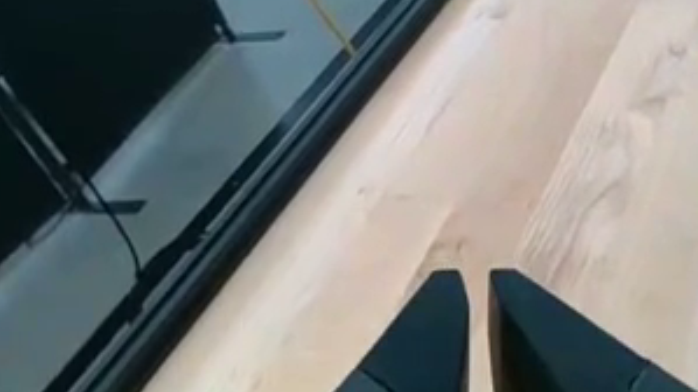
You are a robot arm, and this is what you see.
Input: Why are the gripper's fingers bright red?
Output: They aren't red; they're dark, nearly black.
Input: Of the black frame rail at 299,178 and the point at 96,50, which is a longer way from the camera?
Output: The point at 96,50
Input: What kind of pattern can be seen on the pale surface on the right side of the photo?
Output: It has a wood-grain pattern with streaks and a few knot-like marks.
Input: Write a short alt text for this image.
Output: A gripper's two dark fingers over a pale wood-grain surface with a black rail along its edge.
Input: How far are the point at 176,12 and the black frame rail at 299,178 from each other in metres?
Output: 2.17 m
